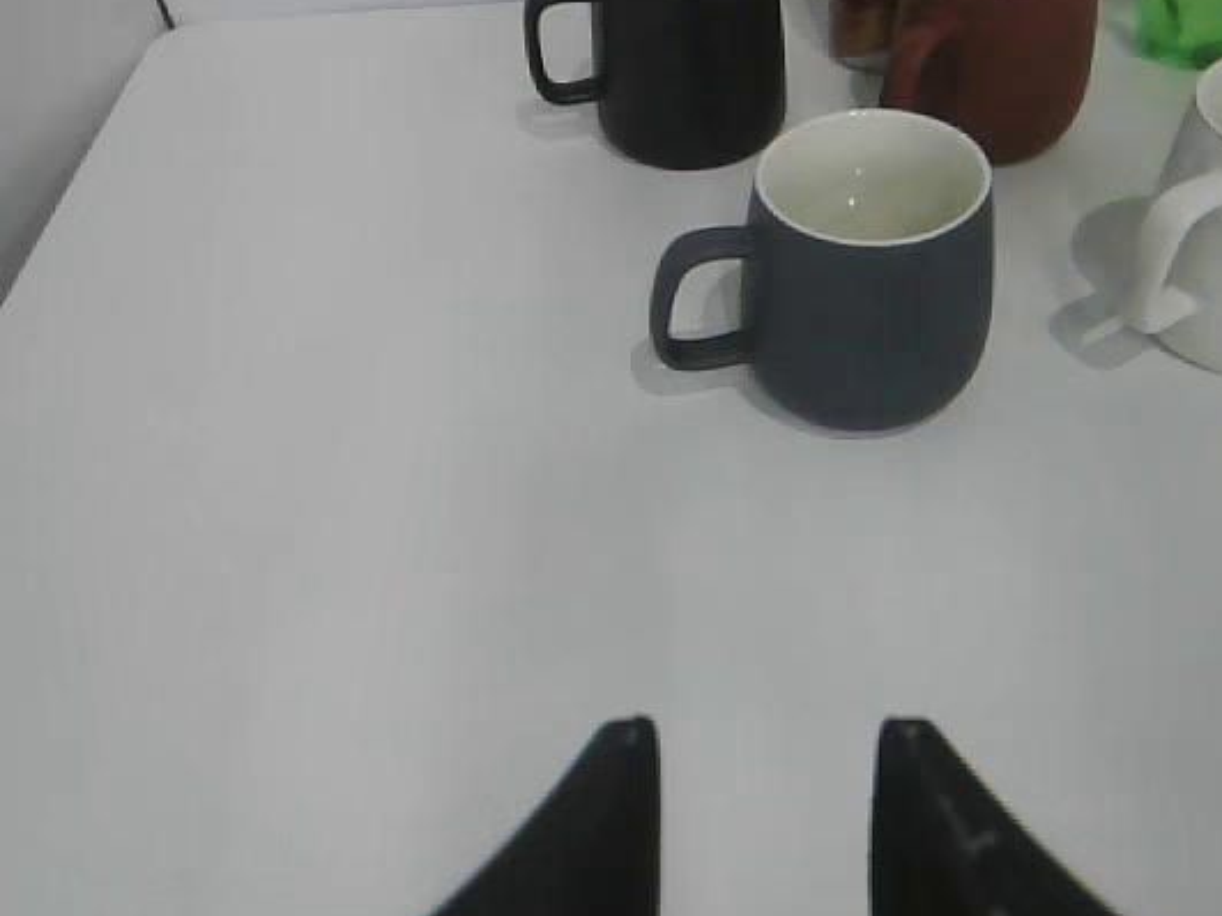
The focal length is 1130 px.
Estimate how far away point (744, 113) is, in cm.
51.0
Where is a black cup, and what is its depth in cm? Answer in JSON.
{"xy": [873, 265], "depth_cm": 35.0}
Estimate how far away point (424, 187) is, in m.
0.517
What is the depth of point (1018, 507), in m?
0.377
